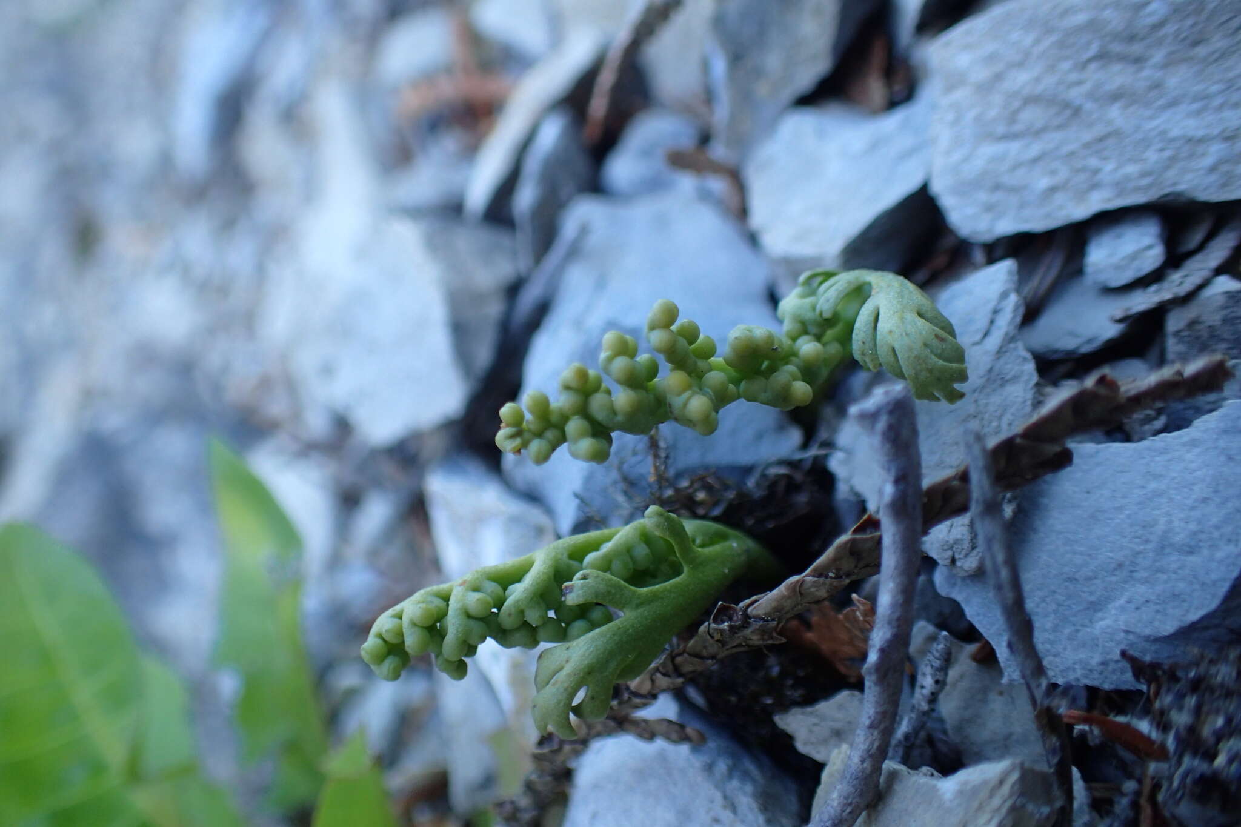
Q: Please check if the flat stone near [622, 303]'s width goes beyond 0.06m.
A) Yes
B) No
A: B) No
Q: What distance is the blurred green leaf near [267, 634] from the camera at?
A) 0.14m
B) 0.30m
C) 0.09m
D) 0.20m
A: C) 0.09m
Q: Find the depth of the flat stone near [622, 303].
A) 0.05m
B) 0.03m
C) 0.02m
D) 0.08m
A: D) 0.08m
